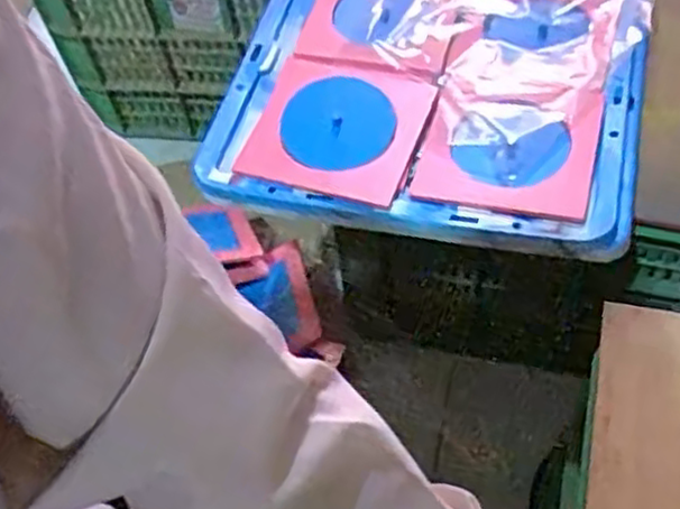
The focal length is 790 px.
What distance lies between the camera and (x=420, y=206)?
0.634 m

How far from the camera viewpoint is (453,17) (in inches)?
29.23

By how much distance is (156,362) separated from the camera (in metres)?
0.231

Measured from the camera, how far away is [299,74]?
730mm

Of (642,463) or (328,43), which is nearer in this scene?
(642,463)

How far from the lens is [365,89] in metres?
0.707

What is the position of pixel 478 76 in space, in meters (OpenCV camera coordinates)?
(0.126, -0.160, 0.713)

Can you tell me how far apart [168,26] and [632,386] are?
69.1 cm

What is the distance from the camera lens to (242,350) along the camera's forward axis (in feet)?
0.807

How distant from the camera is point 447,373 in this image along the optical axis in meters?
0.685

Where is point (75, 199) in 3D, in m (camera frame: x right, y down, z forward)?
(-0.070, -0.015, 0.214)

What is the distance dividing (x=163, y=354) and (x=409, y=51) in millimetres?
556

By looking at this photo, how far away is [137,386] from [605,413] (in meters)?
0.425

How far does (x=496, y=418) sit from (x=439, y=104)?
27.7cm

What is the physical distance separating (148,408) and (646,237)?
53.9 cm

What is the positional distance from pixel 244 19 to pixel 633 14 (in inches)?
18.10

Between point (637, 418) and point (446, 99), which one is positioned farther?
point (446, 99)

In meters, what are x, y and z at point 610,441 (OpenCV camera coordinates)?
(0.195, 0.134, 0.552)

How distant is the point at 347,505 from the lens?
0.909 ft

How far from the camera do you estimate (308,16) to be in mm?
779
